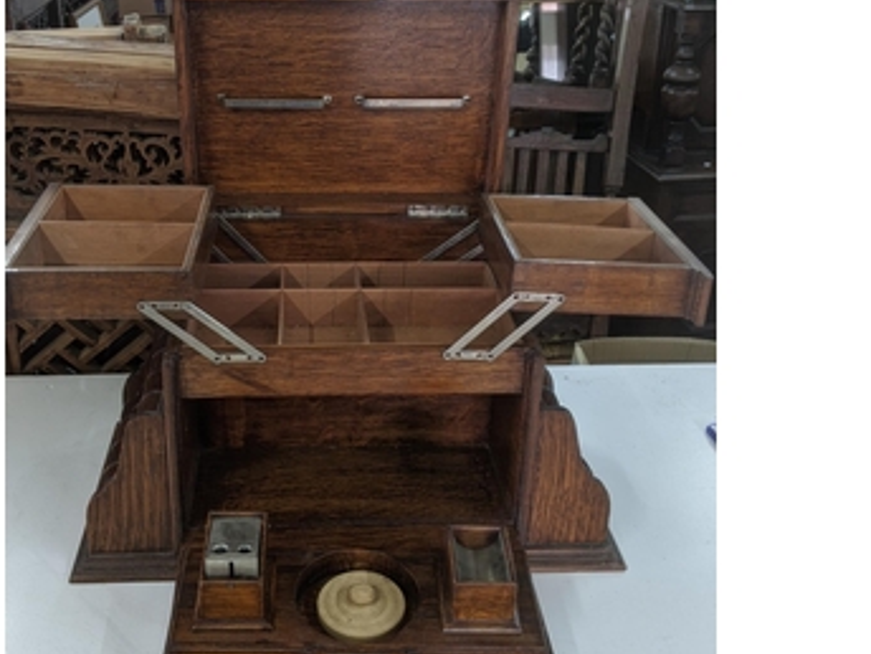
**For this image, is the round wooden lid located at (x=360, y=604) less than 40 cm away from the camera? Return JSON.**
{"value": false}

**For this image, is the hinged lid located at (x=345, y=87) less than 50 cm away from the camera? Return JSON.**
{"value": false}

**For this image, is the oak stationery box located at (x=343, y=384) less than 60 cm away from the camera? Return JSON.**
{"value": false}

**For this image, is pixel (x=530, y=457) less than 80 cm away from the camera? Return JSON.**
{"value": false}

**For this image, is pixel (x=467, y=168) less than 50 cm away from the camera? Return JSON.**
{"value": false}

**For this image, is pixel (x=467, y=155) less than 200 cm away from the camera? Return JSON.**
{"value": true}

